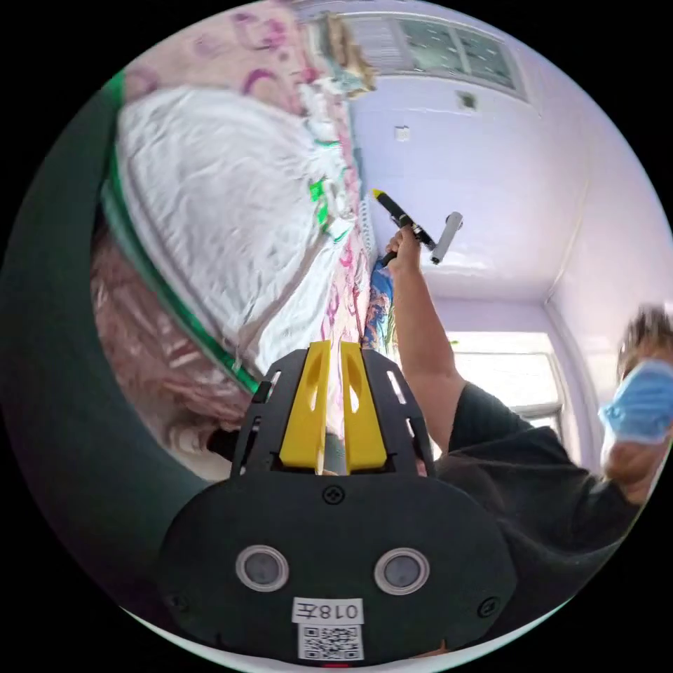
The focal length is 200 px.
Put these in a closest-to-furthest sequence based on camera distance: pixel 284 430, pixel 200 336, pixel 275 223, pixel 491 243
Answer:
pixel 284 430 → pixel 200 336 → pixel 275 223 → pixel 491 243

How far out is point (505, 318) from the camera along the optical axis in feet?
7.656

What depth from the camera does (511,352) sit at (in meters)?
2.105

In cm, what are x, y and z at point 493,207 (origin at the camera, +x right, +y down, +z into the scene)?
(181.1, -159.0, 155.1)

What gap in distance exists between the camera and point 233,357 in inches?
9.61

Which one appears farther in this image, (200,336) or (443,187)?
(443,187)

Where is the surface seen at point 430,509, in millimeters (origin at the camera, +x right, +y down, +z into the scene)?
(26, 48, 41)

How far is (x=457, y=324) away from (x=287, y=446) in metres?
2.955

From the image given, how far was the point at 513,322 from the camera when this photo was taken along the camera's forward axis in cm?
226.9

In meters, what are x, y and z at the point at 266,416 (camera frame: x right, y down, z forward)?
(-0.030, 0.030, 0.075)

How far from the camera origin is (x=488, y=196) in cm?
146.7

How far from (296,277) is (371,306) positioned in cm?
133.5

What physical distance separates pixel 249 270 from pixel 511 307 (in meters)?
3.657

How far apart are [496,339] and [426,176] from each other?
7.479ft

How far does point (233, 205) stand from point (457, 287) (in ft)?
10.256

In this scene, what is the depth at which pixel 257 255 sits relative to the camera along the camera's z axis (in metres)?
0.220

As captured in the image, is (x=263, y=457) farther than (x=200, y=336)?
No

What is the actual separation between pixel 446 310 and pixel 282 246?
2.934 m

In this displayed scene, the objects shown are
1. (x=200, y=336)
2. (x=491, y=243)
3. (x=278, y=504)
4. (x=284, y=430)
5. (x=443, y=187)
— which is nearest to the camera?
(x=278, y=504)

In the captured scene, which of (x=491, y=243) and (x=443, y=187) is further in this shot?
(x=491, y=243)

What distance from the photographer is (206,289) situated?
0.575 feet

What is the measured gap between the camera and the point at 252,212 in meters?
0.191

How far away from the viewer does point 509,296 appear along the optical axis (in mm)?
2409
